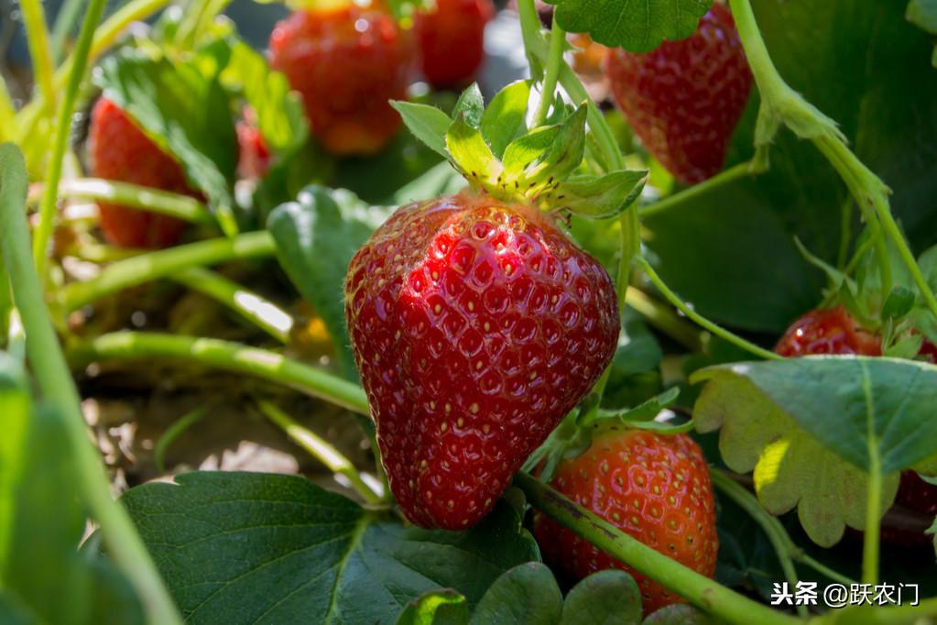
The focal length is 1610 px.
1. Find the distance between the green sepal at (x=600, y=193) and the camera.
Approximately 8.3 inches
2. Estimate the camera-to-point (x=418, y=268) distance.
Approximately 8.2 inches
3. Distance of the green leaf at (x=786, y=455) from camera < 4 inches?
No
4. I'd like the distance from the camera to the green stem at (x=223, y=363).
Approximately 11.0 inches
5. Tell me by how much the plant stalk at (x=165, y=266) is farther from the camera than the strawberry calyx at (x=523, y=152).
Approximately 4.0 inches
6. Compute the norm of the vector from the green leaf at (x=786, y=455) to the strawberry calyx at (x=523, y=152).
Approximately 2.0 inches
